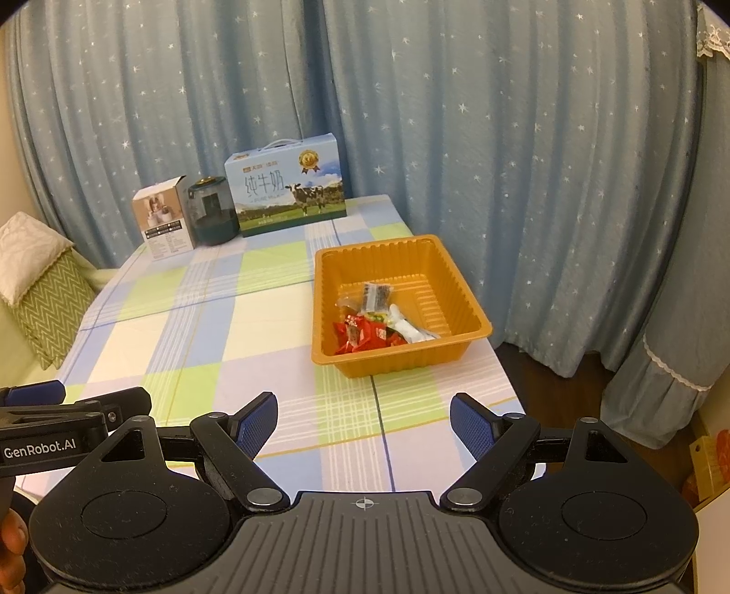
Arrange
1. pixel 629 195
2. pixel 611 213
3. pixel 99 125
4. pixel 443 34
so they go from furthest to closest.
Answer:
pixel 99 125 > pixel 611 213 > pixel 629 195 > pixel 443 34

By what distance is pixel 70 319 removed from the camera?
1031 mm

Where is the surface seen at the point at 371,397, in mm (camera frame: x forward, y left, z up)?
(416, -9, -100)

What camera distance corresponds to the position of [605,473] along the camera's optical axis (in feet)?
0.181

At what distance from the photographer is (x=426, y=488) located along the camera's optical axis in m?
0.315

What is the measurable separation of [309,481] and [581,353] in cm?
122.9

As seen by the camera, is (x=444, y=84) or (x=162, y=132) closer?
(x=444, y=84)

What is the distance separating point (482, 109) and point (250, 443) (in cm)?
98.0

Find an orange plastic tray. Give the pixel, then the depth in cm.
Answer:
[461, 293], 46.1 cm

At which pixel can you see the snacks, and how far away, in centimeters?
[374,327], 44.9 centimeters

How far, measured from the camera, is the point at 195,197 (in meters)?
0.739

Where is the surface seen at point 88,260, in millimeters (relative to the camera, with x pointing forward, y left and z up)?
(1293, 1389, 282)

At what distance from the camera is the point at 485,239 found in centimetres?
102.5

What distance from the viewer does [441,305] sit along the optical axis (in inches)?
20.92

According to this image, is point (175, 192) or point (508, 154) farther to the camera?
point (508, 154)

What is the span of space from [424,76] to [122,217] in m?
1.319

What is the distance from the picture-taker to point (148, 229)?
74.4cm

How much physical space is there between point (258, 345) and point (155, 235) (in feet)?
1.722

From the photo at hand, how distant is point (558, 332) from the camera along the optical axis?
3.913ft
